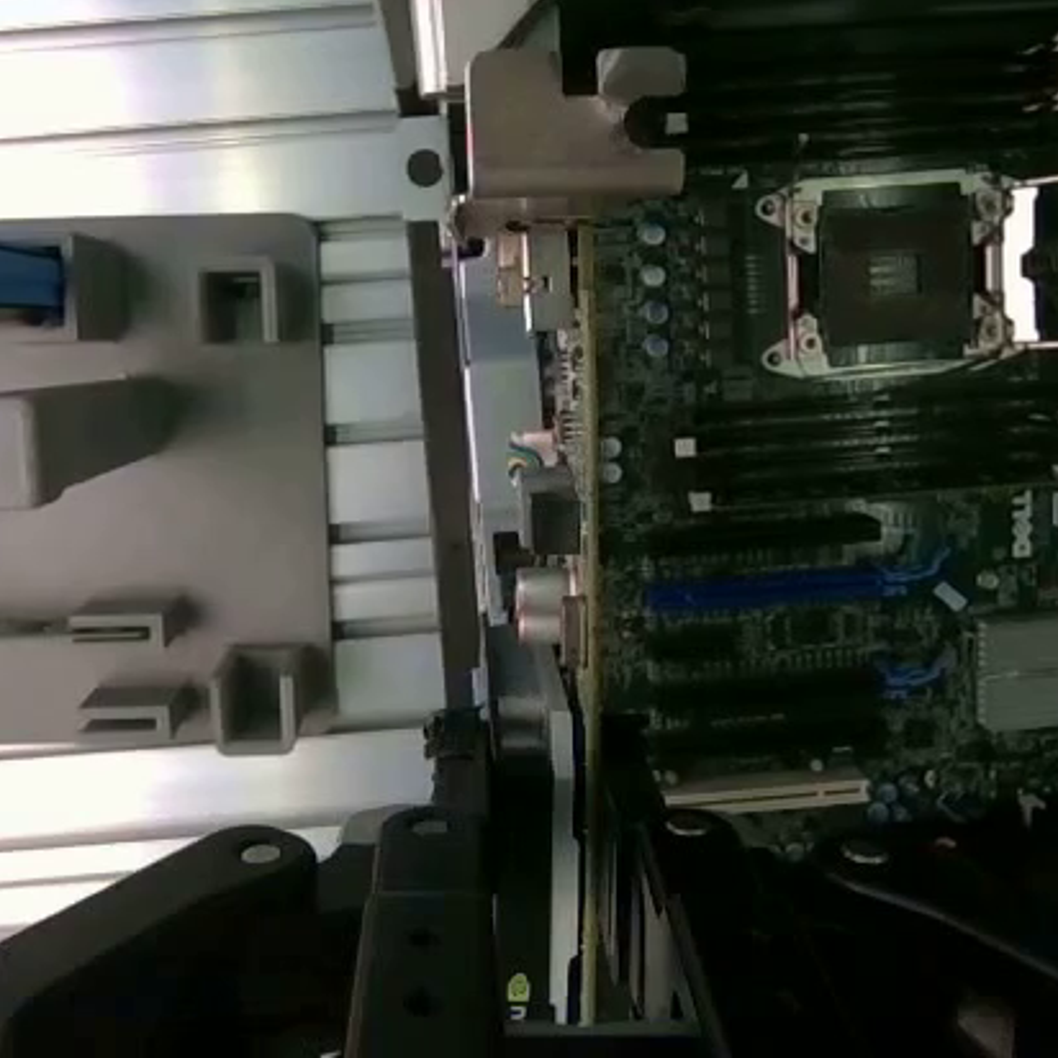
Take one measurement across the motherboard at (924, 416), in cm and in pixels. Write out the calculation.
Actual size ≈ 26.9 cm
Opposite edges: (881, 132), (983, 805)
Size in the image = sqrt((983 - 881)^2 + (805 - 132)^2) = 681 px
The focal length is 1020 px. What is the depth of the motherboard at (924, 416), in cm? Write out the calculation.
Distance from the camera = focal length * actual size / size in the image = 1020 * 26.9 / 681 = 40.3 cm
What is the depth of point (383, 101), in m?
0.39
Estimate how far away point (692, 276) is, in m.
0.38
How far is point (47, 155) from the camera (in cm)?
38.6
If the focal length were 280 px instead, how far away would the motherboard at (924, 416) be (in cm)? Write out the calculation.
Distance from the camera = focal length * actual size / size in the image = 280 * 26.9 / 681 = 11.1 cm
